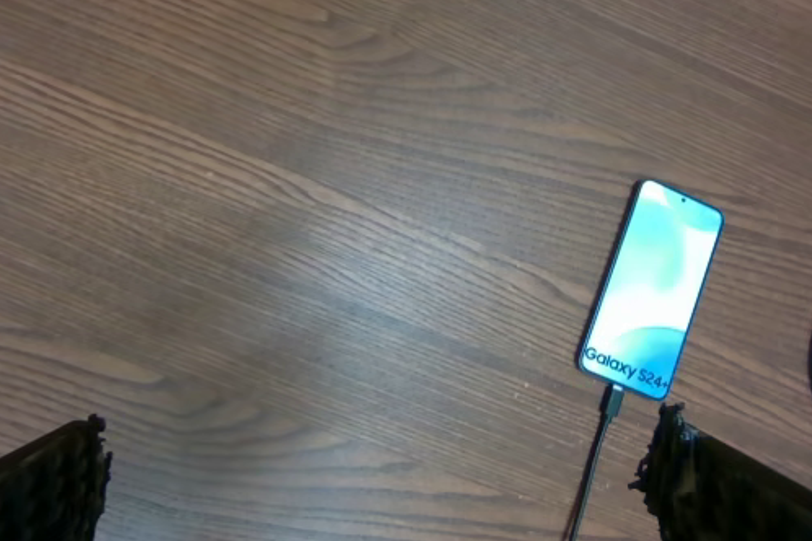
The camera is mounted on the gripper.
Input: How far do the fingertips need to slide left or right to match up with the phone near (651, 289) (centimeters)?
Output: Right 22 cm
Input: Robot, how far forward along the approach axis is the phone near (651, 289) from your fingertips (centimeters)?
Output: 28 cm
